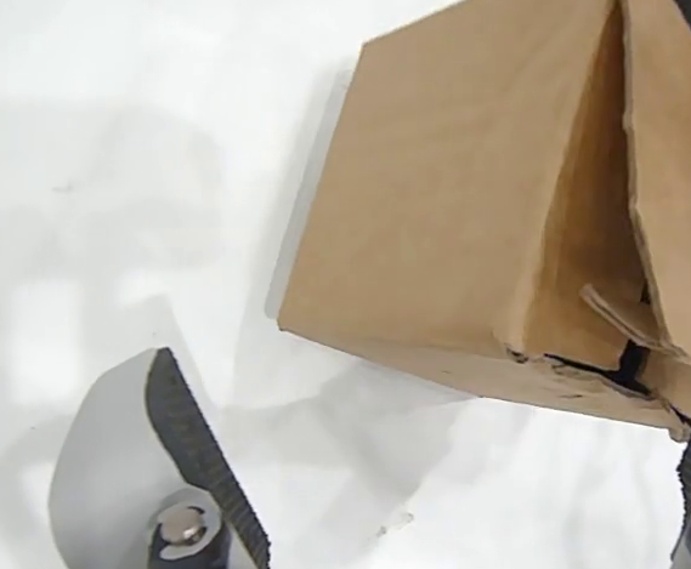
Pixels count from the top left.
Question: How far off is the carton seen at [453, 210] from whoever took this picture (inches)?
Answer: 4.7 in

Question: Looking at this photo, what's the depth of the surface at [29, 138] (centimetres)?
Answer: 16.1 cm

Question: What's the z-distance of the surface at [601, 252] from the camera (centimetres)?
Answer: 10.2 cm

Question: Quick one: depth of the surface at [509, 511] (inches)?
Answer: 7.7 in

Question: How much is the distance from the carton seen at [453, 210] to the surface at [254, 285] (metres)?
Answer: 0.074 m

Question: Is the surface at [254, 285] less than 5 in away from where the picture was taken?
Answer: nope

